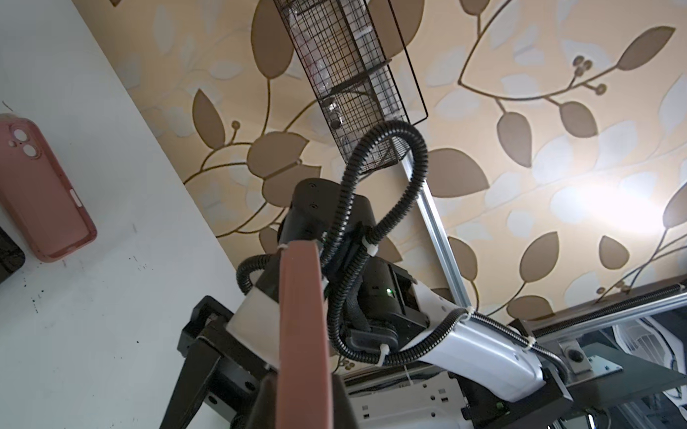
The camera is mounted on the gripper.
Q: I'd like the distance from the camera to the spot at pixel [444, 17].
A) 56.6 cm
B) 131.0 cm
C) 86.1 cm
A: A
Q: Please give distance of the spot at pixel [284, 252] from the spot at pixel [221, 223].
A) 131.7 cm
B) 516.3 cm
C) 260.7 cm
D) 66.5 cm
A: D
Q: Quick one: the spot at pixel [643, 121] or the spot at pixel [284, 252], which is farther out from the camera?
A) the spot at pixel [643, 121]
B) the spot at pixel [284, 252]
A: A
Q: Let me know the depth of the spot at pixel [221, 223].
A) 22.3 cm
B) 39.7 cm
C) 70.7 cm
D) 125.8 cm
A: C
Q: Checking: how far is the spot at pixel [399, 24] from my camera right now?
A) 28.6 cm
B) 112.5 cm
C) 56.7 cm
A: C
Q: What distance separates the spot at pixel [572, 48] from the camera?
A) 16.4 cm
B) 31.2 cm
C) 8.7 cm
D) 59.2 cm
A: D
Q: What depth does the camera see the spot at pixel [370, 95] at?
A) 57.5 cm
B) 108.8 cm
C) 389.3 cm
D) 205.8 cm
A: A
